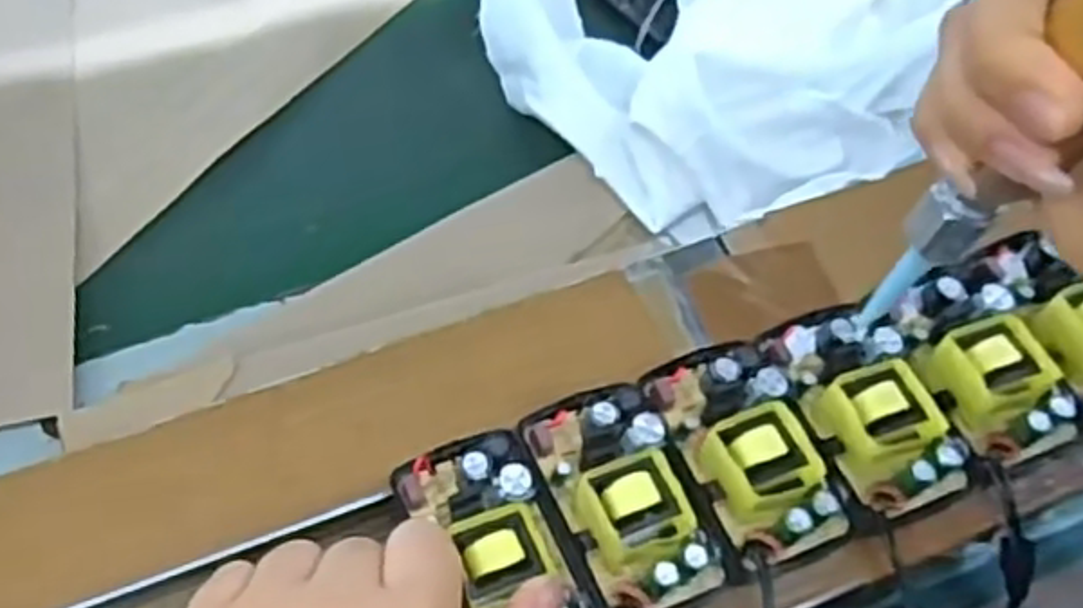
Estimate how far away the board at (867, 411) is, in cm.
33.5
